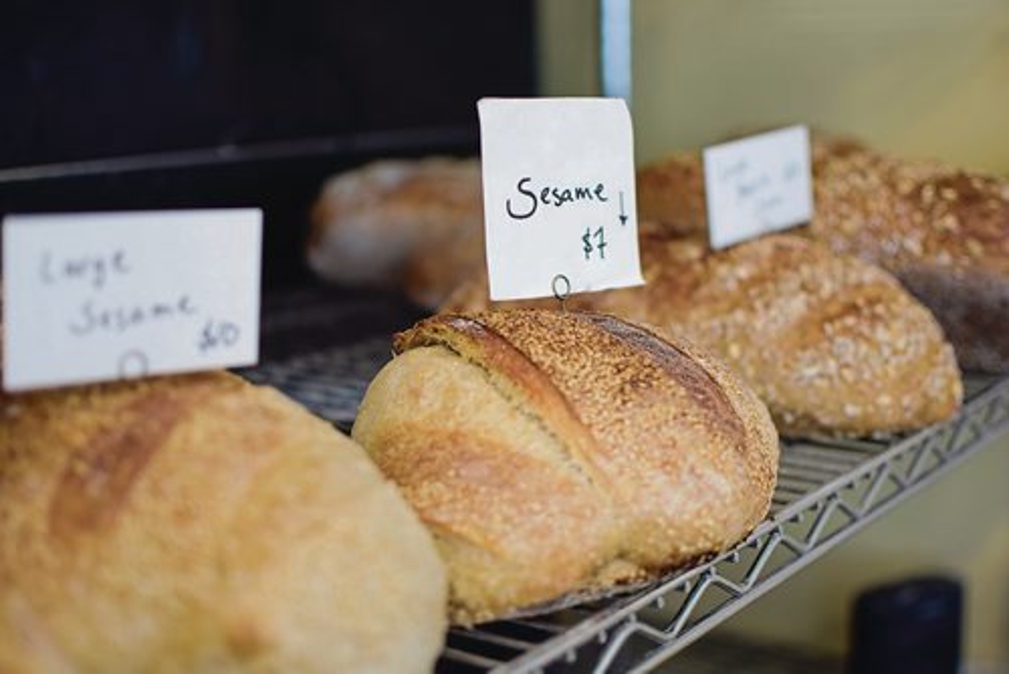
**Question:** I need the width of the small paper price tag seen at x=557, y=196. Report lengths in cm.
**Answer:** 6 centimetres or so.

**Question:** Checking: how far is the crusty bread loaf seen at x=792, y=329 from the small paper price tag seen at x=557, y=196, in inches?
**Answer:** Around 8 inches, point to point.

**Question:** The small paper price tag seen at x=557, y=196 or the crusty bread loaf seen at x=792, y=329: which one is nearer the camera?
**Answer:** The small paper price tag, by the look of it.

